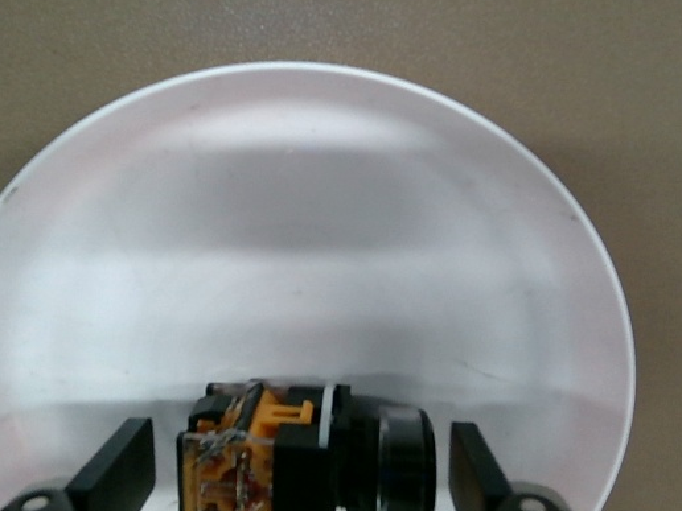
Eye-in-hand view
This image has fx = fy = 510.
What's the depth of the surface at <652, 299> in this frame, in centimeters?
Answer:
15.4 centimeters
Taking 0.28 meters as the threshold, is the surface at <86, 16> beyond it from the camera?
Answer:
nope
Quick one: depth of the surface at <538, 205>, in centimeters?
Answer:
13.0 centimeters
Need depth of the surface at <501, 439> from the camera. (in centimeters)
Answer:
16.0 centimeters
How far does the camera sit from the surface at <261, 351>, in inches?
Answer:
6.1 inches
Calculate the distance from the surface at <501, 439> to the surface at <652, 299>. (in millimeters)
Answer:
63 millimeters
